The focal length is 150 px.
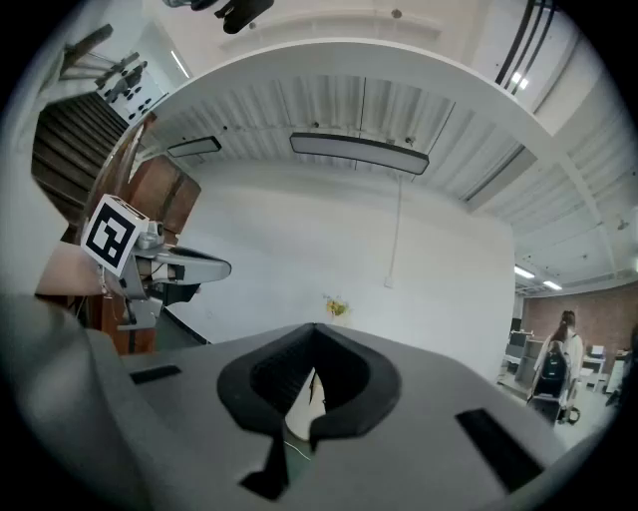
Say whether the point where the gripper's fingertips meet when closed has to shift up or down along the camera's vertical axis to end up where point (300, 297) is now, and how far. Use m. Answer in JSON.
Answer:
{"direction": "down", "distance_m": 0.385}

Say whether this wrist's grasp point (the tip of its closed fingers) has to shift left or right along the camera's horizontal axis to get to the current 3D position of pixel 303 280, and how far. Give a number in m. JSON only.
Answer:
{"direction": "left", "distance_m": 0.137}

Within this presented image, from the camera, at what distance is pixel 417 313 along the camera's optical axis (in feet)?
3.977

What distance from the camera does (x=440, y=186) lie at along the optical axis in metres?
1.427

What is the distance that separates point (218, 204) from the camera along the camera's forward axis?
1751mm

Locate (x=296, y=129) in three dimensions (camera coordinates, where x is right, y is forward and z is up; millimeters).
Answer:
(-231, 1305, 1270)

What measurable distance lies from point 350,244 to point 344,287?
42.5 centimetres

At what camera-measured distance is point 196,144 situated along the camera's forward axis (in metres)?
1.223

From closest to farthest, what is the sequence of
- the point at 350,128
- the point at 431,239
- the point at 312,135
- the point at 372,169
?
the point at 312,135
the point at 350,128
the point at 431,239
the point at 372,169

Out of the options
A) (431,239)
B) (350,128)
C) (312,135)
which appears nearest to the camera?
(312,135)

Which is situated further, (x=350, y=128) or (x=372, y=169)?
(x=372, y=169)

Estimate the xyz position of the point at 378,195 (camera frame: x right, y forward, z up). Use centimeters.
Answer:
(65.9, 154.3, 62.1)

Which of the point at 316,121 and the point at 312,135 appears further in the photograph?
the point at 316,121

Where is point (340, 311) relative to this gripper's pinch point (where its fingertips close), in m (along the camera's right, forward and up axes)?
(0.160, 0.907, -0.376)

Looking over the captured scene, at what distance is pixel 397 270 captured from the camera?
1.331 m

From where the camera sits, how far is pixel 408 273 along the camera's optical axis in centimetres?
131.2

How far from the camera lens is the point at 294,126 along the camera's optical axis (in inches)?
50.31

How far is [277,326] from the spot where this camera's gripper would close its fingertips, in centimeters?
143.8

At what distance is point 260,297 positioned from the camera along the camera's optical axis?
1.403 m

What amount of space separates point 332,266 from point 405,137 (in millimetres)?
1407

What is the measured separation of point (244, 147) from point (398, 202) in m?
2.057

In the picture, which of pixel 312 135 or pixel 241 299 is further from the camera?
pixel 241 299

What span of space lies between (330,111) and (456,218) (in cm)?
177.2

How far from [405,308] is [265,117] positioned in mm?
2355

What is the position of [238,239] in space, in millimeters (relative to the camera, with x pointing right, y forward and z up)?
(-908, 1586, 138)

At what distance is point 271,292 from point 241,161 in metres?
1.952

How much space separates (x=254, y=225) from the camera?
1605mm
